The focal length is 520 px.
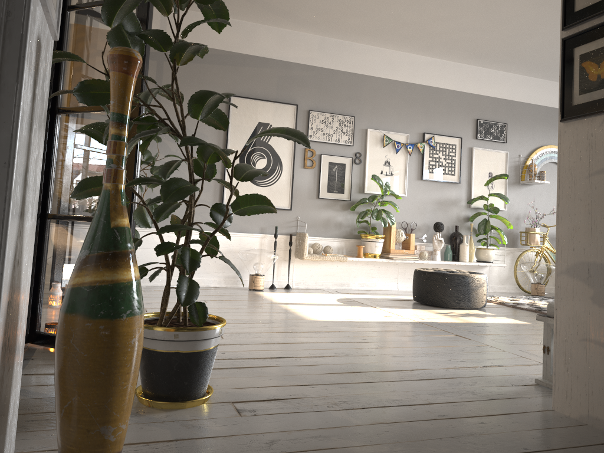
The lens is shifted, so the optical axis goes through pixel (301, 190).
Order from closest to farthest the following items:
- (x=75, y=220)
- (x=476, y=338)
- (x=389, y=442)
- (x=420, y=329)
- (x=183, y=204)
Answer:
1. (x=389, y=442)
2. (x=75, y=220)
3. (x=476, y=338)
4. (x=420, y=329)
5. (x=183, y=204)

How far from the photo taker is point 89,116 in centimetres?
264

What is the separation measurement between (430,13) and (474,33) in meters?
0.75

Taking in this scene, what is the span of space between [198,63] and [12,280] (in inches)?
190

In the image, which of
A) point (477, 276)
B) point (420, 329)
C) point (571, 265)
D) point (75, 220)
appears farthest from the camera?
point (477, 276)

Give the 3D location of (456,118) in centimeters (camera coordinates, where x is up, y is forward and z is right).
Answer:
(95, 687, 204)

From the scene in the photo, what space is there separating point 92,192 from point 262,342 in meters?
1.37

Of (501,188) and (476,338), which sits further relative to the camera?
(501,188)

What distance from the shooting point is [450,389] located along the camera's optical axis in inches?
90.7

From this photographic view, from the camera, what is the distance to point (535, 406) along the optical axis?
2.14 meters

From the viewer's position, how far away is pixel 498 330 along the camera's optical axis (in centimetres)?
392

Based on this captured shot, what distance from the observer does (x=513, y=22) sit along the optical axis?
5.56m

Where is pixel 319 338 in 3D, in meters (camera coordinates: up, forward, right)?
(-0.92, 3.26, 0.11)

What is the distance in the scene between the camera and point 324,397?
209cm

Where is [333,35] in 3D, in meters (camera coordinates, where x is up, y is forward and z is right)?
(1.85, 6.21, 0.38)

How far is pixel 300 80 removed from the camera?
242 inches

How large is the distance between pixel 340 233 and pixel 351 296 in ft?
3.05

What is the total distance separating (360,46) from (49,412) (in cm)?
554

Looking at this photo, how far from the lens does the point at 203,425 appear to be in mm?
1729

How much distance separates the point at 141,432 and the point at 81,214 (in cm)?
130

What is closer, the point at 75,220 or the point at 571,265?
the point at 571,265

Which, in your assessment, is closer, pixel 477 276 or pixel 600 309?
pixel 600 309

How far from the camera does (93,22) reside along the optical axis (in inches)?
106
